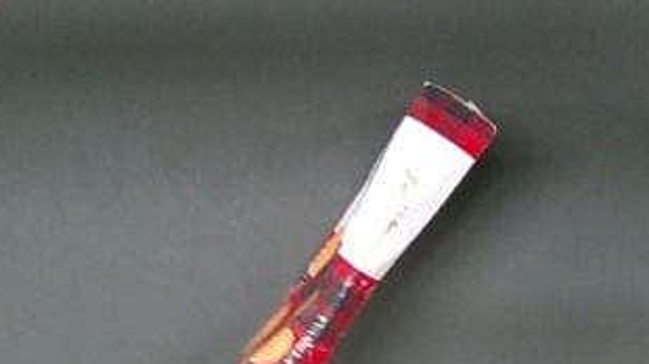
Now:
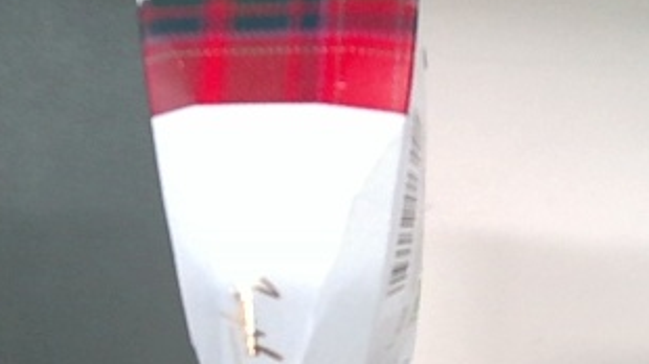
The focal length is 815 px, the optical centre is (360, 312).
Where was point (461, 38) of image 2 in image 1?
out of view
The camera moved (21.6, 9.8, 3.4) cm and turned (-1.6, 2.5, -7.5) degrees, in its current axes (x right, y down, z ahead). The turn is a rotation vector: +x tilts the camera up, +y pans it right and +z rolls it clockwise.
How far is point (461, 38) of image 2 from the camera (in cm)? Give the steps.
Match in image 1: out of view, so can't triangulate
Depth ≈ 44.6 cm
